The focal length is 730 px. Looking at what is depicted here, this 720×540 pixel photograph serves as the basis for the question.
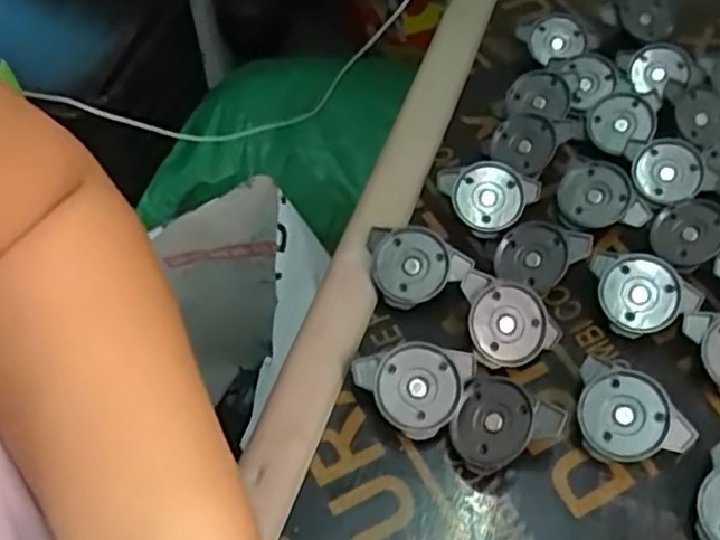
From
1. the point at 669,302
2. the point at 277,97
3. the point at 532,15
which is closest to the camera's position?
the point at 669,302

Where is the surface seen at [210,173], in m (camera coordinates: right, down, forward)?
(-0.235, -0.153, 1.184)

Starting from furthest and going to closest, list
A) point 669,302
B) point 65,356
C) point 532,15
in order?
point 532,15
point 669,302
point 65,356

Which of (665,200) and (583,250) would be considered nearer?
(583,250)

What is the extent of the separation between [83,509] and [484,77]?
39.7cm

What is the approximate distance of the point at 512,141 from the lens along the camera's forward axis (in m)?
0.463

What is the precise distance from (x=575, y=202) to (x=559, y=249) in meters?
0.054

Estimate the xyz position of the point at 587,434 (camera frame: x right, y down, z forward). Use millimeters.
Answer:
(111, 80, 350)

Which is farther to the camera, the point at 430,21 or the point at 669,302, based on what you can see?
the point at 430,21

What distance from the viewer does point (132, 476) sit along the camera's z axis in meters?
0.273

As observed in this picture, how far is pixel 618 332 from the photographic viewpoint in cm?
39.1

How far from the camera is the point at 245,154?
1184 millimetres

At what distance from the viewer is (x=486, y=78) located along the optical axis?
0.535 metres

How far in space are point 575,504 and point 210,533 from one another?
0.174 meters

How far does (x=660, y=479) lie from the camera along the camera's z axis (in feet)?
1.137

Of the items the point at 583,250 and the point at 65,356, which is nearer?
the point at 65,356

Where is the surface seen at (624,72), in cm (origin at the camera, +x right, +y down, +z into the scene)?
(18.9, -14.1, 51.0)

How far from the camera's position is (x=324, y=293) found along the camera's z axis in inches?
15.87

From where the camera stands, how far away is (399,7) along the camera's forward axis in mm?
1329

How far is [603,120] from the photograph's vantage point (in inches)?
18.60

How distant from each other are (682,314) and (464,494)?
0.153 meters

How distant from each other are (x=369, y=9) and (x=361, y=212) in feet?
3.497

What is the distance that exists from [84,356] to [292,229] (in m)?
0.327
